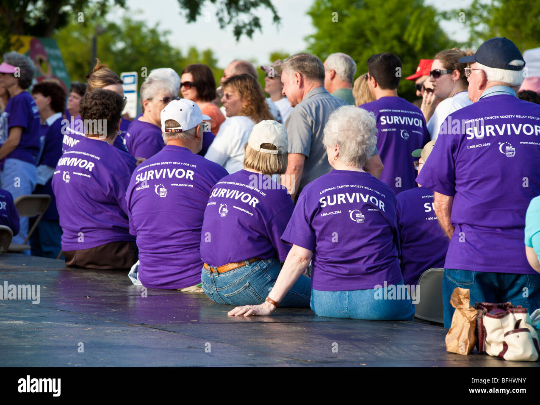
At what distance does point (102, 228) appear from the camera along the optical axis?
23.3ft

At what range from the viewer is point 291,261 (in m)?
4.71

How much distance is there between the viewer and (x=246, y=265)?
519cm

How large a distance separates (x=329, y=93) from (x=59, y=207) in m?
2.93

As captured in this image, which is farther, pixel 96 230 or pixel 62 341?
pixel 96 230

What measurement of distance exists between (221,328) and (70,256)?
11.1ft

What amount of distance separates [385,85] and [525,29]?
82.7ft

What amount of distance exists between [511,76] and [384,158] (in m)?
2.40

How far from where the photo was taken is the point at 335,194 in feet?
15.4

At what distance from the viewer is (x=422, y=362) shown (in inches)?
142

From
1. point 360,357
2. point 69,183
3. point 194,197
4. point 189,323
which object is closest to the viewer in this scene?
point 360,357

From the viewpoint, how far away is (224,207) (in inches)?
206

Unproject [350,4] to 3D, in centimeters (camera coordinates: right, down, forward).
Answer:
(659, -1617, 5908)

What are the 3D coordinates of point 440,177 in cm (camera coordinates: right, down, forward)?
(103, -15, 437)

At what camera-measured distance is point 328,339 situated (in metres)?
4.17

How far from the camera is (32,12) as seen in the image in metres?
21.3

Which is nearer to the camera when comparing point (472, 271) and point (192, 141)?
point (472, 271)

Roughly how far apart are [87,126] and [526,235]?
15.0 ft

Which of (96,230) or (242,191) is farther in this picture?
(96,230)

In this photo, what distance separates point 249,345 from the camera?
390 cm

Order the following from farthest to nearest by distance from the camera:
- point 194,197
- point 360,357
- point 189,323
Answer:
point 194,197
point 189,323
point 360,357

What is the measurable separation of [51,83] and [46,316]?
6.25 metres
